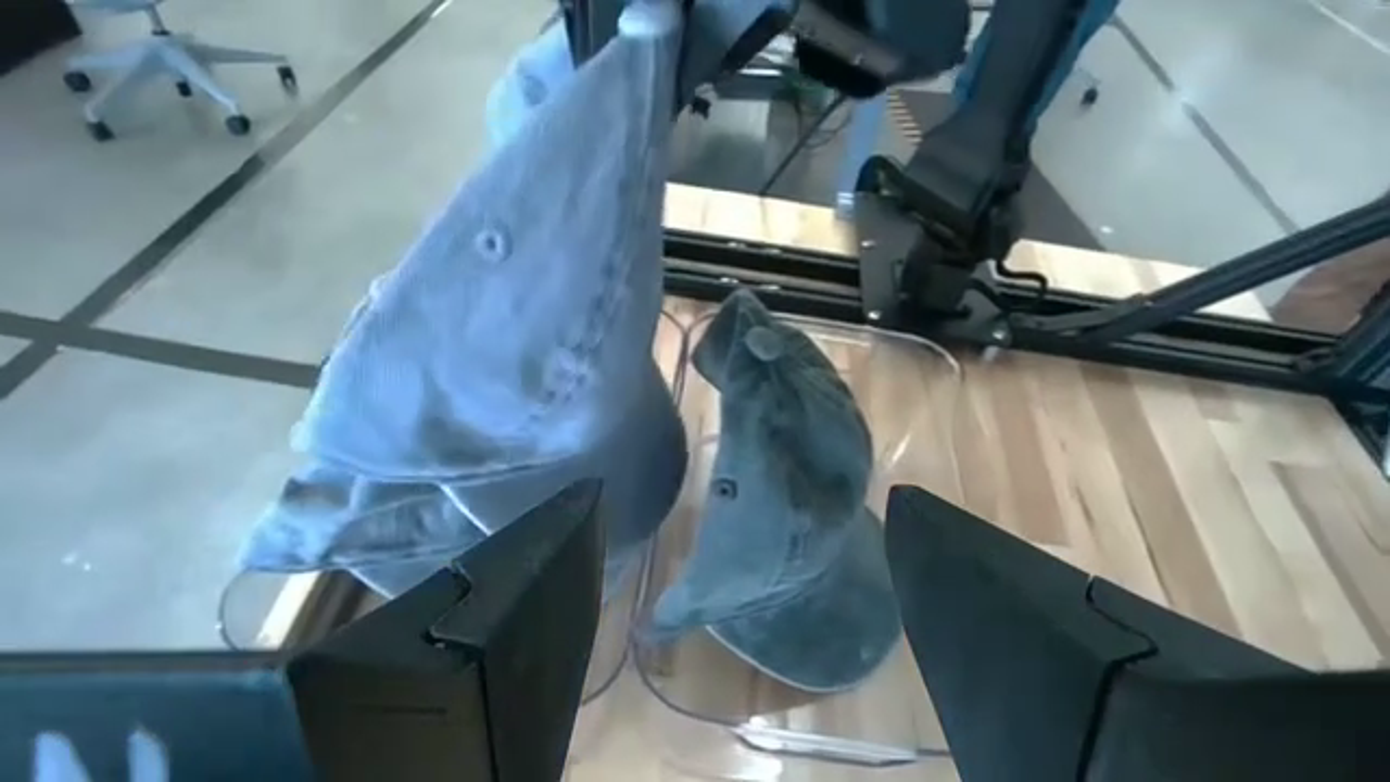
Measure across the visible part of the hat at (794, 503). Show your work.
Real size ≈ 17.1 cm
Endpoints: (768, 673), (819, 351)
Size in the image = sqrt((819 - 768)^2 + (673 - 351)^2) = 326 px
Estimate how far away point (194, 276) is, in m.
1.807
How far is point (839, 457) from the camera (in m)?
0.316
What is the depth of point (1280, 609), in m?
0.462
